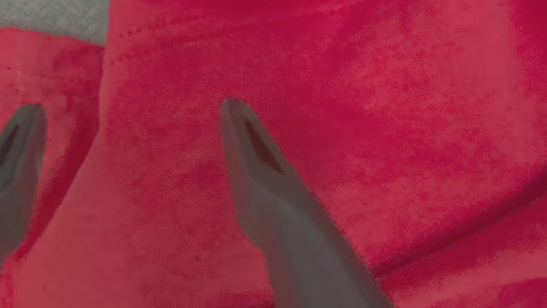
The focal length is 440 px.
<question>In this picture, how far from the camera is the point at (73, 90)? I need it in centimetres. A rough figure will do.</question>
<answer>11 cm</answer>
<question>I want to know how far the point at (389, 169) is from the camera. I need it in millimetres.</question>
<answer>135 mm</answer>
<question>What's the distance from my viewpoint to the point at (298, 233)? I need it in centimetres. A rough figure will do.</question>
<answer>8 cm</answer>
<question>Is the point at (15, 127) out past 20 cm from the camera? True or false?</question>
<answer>false</answer>
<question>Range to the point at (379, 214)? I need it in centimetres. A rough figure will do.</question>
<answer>14 cm</answer>
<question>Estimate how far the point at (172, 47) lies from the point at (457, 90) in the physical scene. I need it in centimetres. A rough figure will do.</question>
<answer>8 cm</answer>
